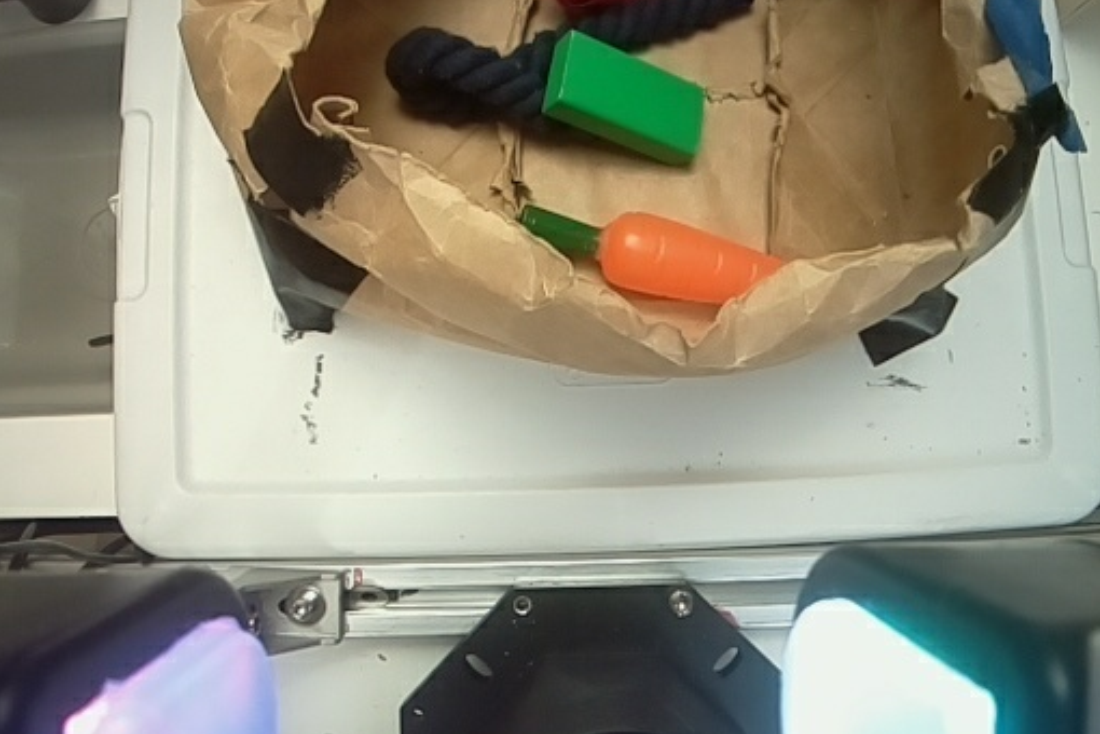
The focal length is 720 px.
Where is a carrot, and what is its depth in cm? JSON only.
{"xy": [656, 255], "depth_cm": 25.9}
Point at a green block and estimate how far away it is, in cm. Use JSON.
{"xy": [609, 93], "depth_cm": 25.7}
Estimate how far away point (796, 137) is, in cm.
28.1
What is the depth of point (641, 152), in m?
0.277
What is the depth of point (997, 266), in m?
0.281
